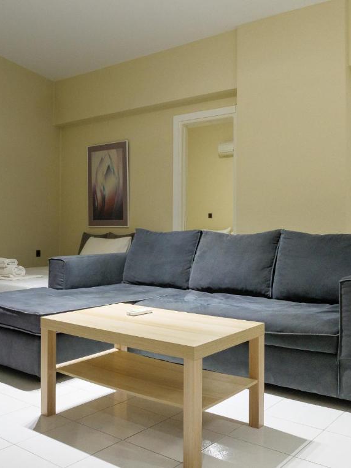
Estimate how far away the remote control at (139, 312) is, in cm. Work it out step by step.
Opposite edges: (126, 314), (152, 309)
Actual size across the view ≈ 13.7 cm
Apparent size = √((152 − 126)² + (314 − 309)²) = 26 px
Focal length ≈ 470 px
Depth = focal length × actual size ÷ apparent size = 470 × 13.7 ÷ 26 = 247.7 cm
